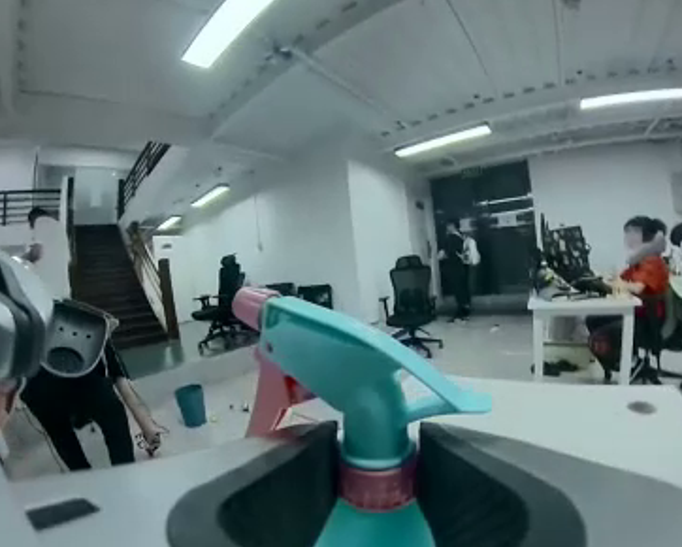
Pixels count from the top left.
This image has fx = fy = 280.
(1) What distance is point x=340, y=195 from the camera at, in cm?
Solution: About 355 cm.
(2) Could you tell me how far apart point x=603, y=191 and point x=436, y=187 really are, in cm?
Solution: About 285 cm.
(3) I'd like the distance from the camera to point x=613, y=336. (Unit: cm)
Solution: About 126 cm.
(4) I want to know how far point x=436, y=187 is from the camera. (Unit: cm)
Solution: About 496 cm.
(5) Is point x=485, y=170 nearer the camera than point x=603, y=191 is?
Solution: No.
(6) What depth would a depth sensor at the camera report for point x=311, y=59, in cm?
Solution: About 203 cm.
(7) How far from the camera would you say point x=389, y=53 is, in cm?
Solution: About 219 cm.
